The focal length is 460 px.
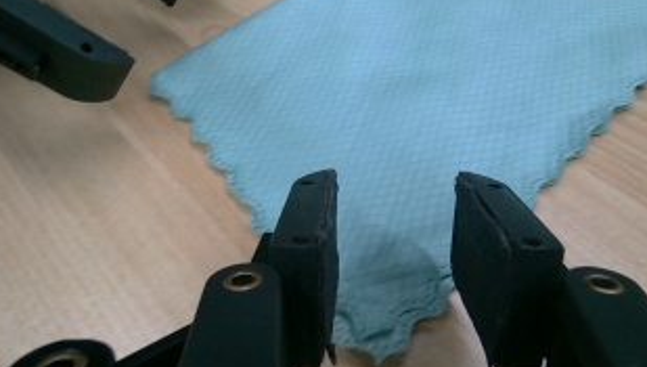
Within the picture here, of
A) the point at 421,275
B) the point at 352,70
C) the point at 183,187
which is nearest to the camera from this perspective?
the point at 421,275

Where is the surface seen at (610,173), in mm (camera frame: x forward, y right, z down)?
(130, 86, -3)

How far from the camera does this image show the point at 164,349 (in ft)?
0.22

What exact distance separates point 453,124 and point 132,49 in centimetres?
12.2

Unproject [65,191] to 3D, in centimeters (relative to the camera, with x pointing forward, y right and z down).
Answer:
(14.3, -7.7, 0.3)

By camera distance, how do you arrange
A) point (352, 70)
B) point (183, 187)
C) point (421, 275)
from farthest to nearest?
point (352, 70)
point (183, 187)
point (421, 275)

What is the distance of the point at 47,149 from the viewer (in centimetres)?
15.3

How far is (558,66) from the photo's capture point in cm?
15.5

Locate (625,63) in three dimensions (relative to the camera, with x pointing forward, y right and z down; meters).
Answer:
(0.153, 0.107, -0.042)

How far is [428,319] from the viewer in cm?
11.2

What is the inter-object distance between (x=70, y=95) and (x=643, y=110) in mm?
178

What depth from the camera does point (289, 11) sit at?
0.598 feet

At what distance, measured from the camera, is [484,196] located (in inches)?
3.37

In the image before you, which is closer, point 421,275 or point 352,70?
point 421,275

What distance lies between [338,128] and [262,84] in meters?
0.03

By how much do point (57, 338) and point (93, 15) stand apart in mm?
131

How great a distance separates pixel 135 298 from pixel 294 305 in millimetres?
66

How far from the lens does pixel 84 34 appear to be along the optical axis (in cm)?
12.6

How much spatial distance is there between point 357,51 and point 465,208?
0.314 ft

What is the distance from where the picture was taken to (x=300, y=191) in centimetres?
9.0

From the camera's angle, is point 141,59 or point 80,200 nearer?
point 80,200

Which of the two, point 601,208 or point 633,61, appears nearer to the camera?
point 601,208

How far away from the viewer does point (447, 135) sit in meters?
0.14
